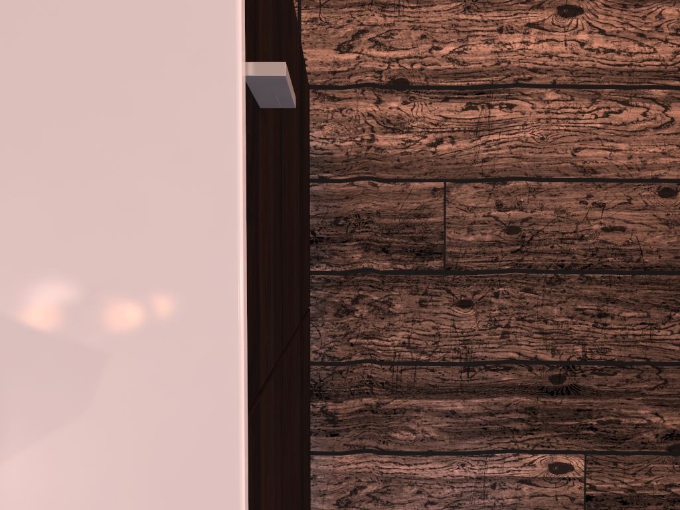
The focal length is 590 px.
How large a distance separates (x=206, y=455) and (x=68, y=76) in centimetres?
20

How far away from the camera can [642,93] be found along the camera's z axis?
1.22m

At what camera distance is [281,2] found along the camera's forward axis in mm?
522

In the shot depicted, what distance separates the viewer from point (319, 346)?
4.07ft

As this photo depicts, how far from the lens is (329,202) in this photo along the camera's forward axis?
48.3 inches

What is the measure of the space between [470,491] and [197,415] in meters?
1.10

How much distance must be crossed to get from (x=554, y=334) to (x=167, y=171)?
1100 mm

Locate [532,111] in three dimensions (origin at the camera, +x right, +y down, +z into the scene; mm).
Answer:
(402, -347, 1225)

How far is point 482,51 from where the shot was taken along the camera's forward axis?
1227 millimetres

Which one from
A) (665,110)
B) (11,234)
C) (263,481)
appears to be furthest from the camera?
(665,110)

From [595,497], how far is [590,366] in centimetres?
29

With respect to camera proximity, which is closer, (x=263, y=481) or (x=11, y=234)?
(x=11, y=234)

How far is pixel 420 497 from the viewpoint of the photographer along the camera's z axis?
127cm

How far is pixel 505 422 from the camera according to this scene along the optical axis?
125 centimetres

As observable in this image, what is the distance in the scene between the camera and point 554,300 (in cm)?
123

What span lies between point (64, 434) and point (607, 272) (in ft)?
3.84

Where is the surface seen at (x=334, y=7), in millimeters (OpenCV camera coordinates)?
(-12, -566, 1230)

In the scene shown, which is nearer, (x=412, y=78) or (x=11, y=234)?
(x=11, y=234)

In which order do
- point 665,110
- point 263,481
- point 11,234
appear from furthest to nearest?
point 665,110, point 263,481, point 11,234

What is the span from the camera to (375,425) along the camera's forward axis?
4.12 feet

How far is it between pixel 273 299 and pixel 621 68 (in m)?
1.10

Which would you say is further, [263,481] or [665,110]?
[665,110]

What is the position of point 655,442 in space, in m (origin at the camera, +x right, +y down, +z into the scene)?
(0.67, 0.35, 1.26)
